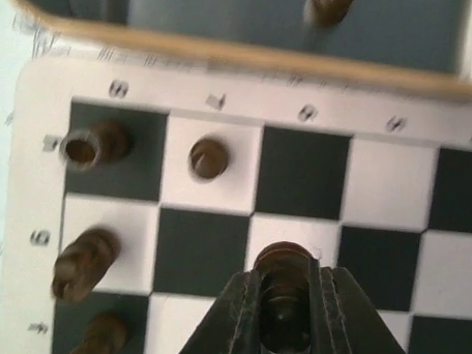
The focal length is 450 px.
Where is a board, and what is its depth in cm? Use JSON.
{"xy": [438, 196], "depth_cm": 18.9}
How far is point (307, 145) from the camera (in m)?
0.181
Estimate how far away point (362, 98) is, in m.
0.182
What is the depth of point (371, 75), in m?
0.127
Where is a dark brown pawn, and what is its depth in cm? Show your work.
Pixel: (85, 260)
Endpoints: (64, 249), (100, 278)
Apparent span = √((100 - 64)² + (278 - 249)²) = 46 px
Physical span ≈ 1.6 cm
Distance from the camera = focal length × physical span / apparent span = 450 × 1.6 / 46 = 15.7 cm
